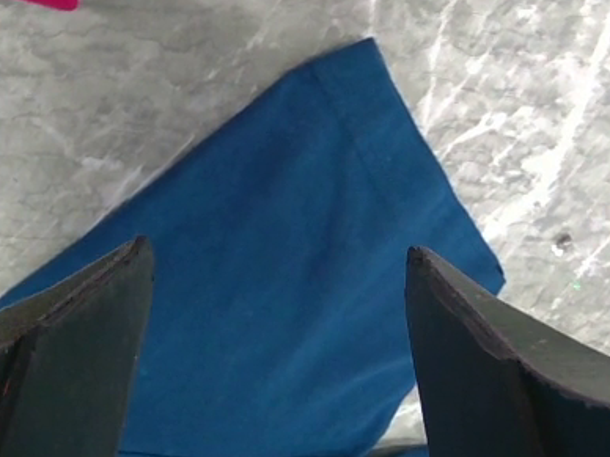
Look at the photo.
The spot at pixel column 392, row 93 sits 10 inches from the camera.
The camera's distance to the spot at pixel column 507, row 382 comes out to 3 inches.
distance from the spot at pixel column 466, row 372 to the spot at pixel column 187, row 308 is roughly 7 inches
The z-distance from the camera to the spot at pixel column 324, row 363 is 11 inches.
